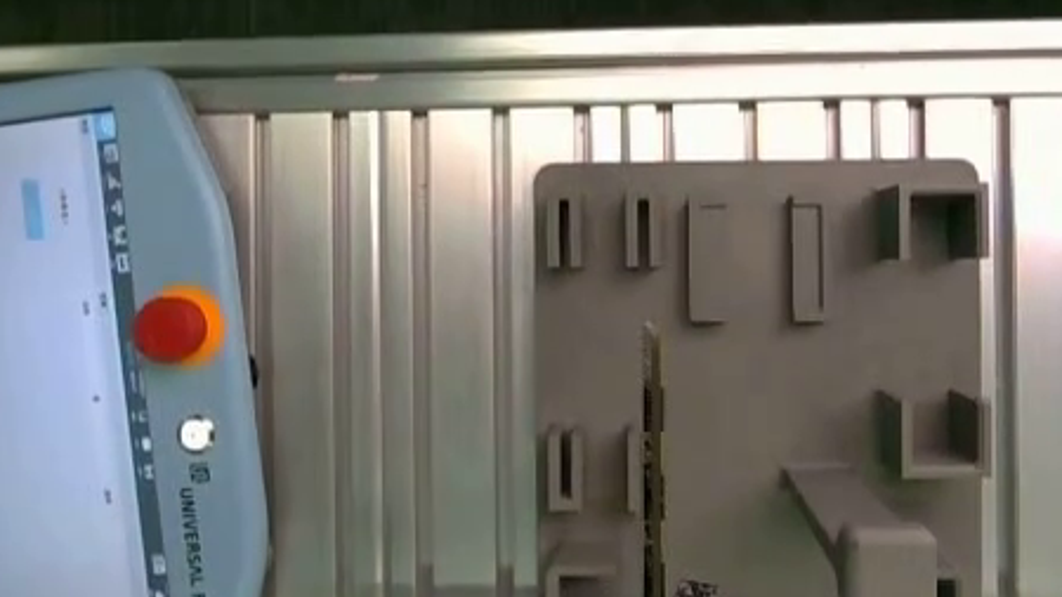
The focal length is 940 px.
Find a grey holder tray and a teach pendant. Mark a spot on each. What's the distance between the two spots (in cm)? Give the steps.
Grey holder tray: at (789, 385), depth: about 43.7 cm
Teach pendant: at (5, 385), depth: about 43.4 cm
Difference in the image plane: about 36.8 cm
Depth difference = 43.7 - 43.4 = 0.3 cm
Distance = sqrt(difference in the image plane^2 + depth difference^2) = sqrt(36.8^2 + 0.3^2) = 36.8 cm
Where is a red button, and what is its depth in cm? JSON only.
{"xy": [175, 322], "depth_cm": 40.7}
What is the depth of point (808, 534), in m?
0.438
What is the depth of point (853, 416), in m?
0.436
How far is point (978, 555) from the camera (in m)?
0.432
